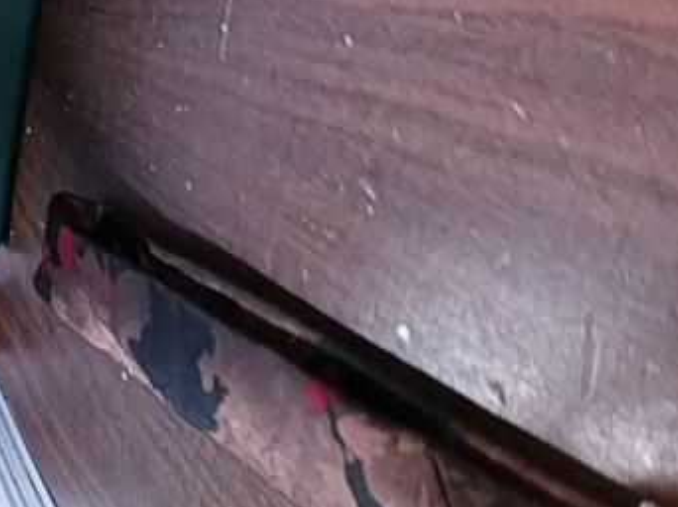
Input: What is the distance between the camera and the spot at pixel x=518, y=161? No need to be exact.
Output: 4in
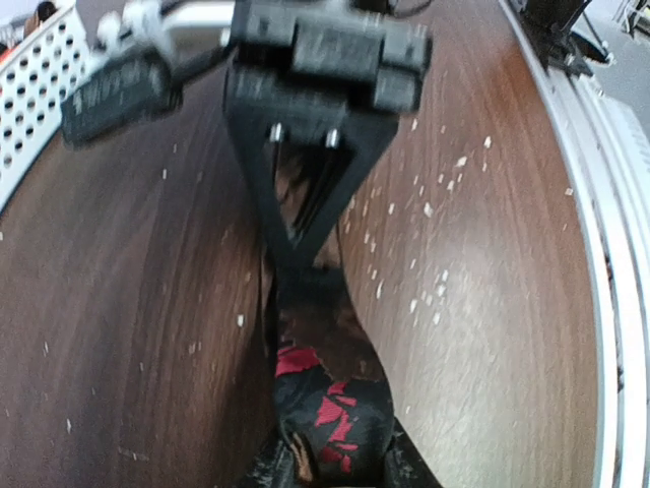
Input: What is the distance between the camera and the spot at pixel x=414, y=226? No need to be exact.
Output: 7in
